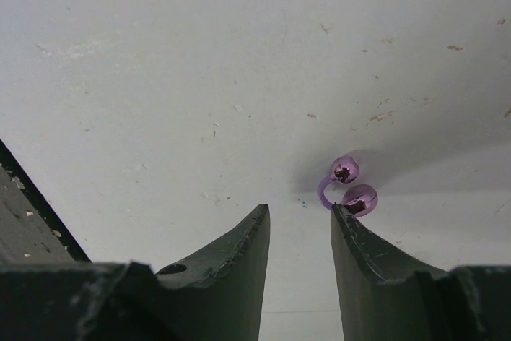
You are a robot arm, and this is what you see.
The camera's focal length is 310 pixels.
Counting only the direction the gripper points, the glossy purple earbud at (360, 199) is ahead of the jaw tips by 0.7 centimeters.
I need to move sideways to line up with the glossy purple earbud at (360, 199), and the move is 3.0 centimeters to the right.
